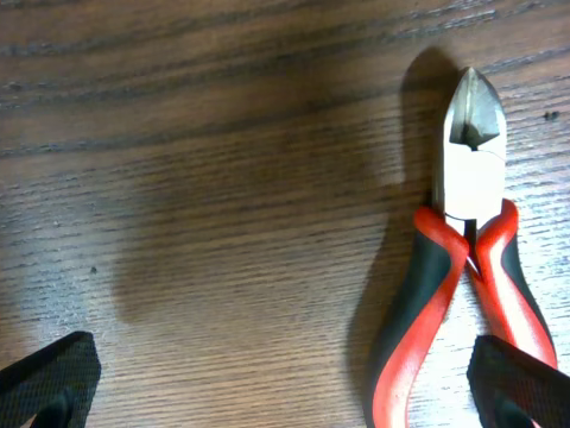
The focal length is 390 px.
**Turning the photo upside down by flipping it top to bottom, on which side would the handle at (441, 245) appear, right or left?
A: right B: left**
A: right

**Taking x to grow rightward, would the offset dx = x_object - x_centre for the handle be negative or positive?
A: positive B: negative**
A: positive

